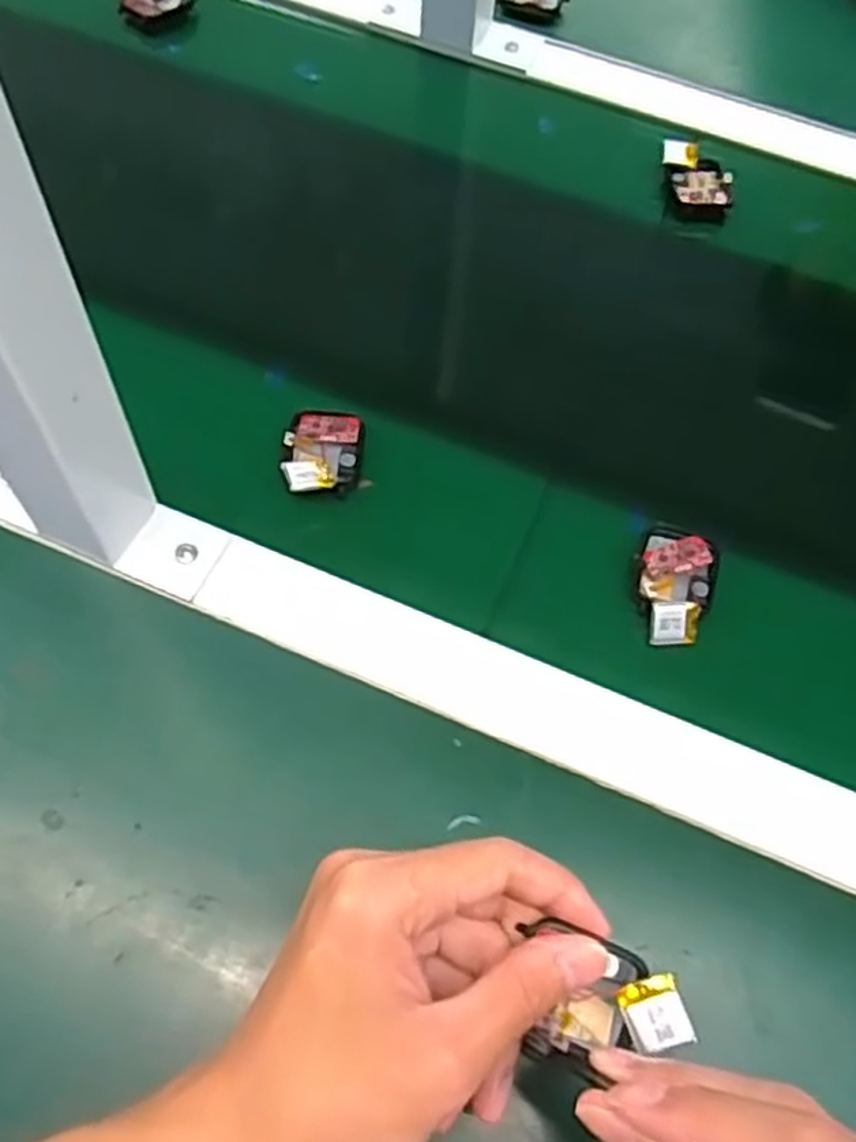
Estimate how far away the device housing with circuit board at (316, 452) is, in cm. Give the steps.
Opposite edges: (281, 452), (363, 452)
Physical size: about 4.1 cm
Apparent size = 363 - 281 = 82 px
Focal length: about 890 px
Depth = focal length * physical size / apparent size = 890 * 4.1 / 82 = 44.5 cm
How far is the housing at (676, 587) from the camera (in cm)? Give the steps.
Opposite edges: (667, 528), (667, 647)
Physical size: about 5.6 cm
Apparent size = 647 - 528 = 119 px
Depth = focal length * physical size / apparent size = 890 * 5.6 / 119 = 41.9 cm
